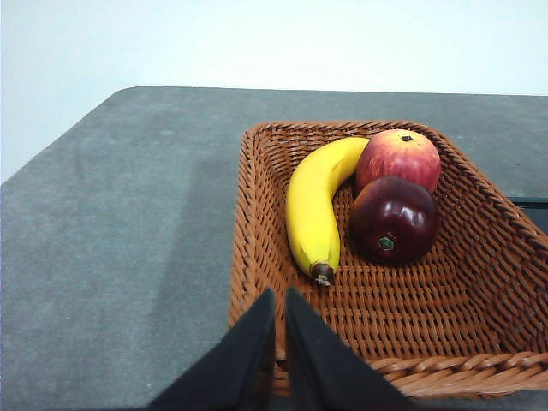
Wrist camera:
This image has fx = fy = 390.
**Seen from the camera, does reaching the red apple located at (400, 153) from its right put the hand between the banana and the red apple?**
no

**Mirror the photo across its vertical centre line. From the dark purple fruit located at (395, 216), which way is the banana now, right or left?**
right

